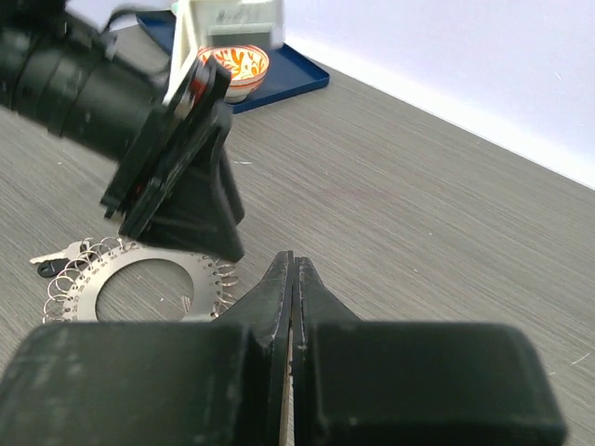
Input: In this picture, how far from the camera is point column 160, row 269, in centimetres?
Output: about 35.8 centimetres
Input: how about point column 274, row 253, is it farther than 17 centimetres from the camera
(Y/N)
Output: Y
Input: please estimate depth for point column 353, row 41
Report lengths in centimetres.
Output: about 66.6 centimetres
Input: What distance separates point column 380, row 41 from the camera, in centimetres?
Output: about 63.8 centimetres
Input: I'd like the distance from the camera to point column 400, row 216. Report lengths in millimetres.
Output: about 451 millimetres
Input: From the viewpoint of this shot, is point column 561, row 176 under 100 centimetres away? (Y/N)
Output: Y
